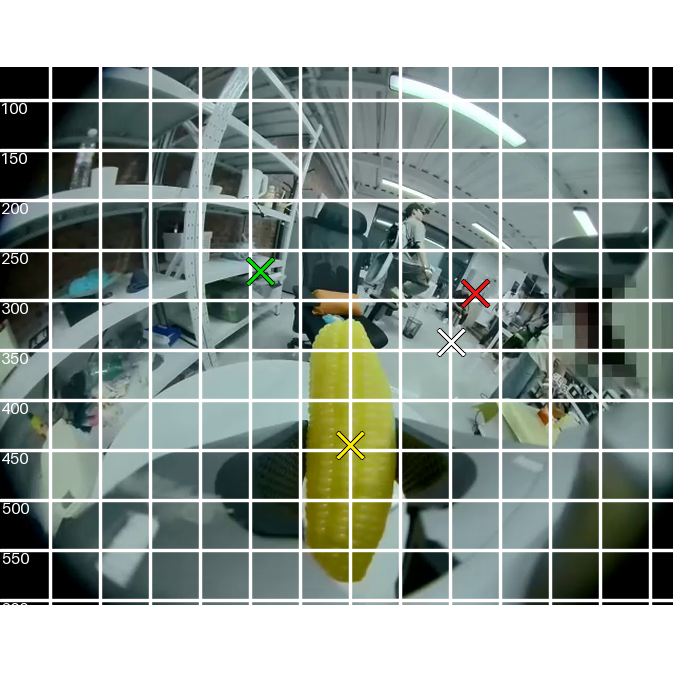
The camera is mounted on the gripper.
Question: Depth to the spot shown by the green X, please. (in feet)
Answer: 4.1 ft.

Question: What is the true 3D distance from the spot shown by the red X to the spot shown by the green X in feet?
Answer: 17.7 ft.

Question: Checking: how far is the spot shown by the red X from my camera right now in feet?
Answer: 12.5 ft.

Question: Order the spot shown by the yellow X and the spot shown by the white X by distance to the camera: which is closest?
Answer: The spot shown by the yellow X.

